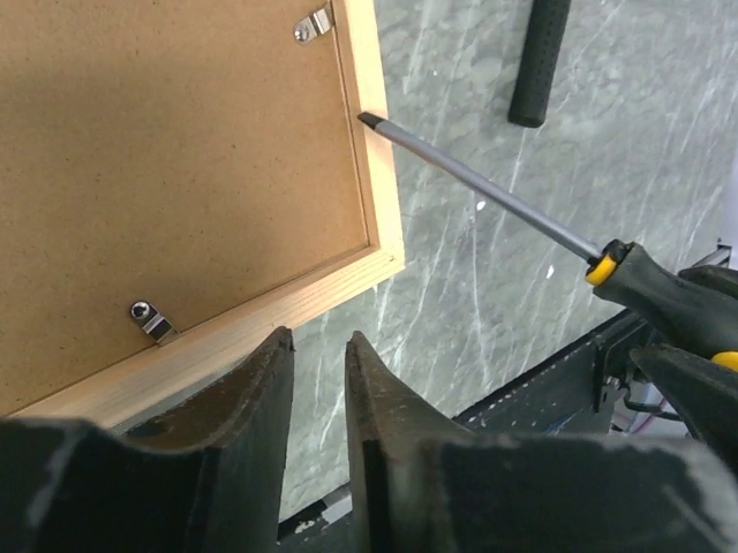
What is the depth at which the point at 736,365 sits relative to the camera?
148mm

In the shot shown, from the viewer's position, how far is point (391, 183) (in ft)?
0.70

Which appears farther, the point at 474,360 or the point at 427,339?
the point at 474,360

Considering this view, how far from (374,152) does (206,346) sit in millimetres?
102

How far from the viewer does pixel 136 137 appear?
14.8 cm

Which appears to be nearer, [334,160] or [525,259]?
[334,160]

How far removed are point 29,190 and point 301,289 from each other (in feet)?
0.31

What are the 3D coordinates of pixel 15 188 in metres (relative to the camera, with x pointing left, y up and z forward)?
(0.097, 0.024, 0.130)

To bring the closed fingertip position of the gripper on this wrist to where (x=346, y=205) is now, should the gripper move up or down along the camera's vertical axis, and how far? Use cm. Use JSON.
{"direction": "up", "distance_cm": 4.8}

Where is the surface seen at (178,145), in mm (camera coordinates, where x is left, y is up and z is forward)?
(62, 42, 158)

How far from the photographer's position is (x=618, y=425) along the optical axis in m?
0.54

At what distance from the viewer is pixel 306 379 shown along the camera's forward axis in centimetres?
23.0

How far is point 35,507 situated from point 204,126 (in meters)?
0.15

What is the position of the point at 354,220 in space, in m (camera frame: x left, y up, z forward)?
(0.007, 0.024, 0.214)

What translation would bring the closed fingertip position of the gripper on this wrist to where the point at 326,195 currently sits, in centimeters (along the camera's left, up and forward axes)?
(0.2, 5.1, 5.3)

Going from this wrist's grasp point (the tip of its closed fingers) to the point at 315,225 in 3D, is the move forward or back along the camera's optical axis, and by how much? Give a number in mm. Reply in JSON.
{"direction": "forward", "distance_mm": 53}

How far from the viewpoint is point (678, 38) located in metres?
0.43

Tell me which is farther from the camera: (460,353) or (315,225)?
(460,353)

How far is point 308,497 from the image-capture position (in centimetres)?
24.9

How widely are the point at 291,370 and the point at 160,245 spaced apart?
7.1cm

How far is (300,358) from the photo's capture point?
22.5 cm

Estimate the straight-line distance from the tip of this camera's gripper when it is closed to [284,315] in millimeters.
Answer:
45

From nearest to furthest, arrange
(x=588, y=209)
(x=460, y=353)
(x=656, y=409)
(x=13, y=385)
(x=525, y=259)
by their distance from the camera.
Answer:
(x=13, y=385), (x=460, y=353), (x=525, y=259), (x=588, y=209), (x=656, y=409)

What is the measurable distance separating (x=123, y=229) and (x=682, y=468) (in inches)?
6.11

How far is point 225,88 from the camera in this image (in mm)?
164

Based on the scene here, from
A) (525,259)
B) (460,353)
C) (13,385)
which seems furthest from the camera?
(525,259)

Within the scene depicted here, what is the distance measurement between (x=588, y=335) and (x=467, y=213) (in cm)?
23.1
